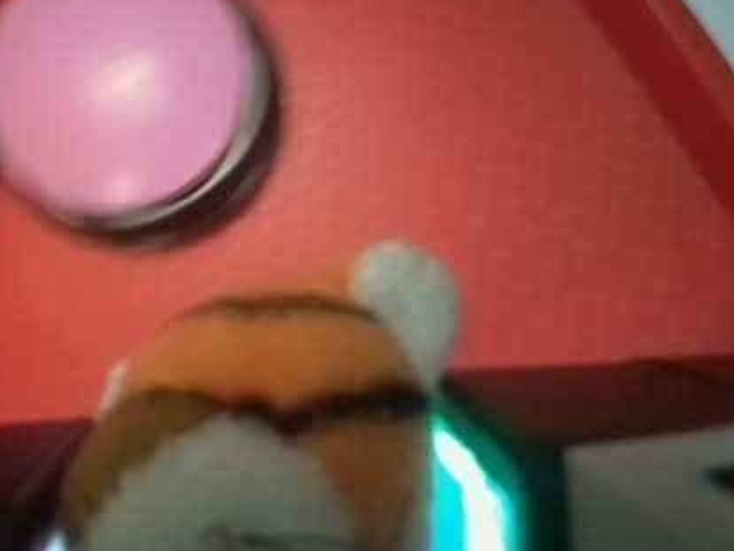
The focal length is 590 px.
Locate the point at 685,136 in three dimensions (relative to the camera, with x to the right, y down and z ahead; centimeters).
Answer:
(9.8, -4.2, 19.0)

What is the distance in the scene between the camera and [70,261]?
17.1cm

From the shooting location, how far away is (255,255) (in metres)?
0.177

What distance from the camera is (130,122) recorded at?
141mm

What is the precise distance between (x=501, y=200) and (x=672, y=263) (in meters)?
0.056

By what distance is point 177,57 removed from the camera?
141mm

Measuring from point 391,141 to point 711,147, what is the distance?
0.096 meters

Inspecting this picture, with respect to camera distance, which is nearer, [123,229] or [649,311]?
[123,229]

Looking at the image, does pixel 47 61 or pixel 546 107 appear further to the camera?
pixel 546 107

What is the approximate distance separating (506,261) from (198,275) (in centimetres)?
9.4

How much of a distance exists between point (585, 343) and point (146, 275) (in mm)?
135

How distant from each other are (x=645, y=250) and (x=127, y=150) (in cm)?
15.5

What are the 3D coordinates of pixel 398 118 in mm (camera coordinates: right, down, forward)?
(10, -48, 183)

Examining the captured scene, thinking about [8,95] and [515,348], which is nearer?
[8,95]

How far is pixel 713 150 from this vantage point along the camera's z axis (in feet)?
0.609

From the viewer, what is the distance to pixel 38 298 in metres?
0.170

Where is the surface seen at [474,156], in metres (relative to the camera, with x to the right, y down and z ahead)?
(0.033, -0.036, 0.185)

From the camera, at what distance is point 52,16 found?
0.451 feet

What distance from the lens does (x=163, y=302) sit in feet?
0.573

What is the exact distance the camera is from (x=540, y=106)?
0.187 m

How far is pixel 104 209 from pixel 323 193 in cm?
6.6
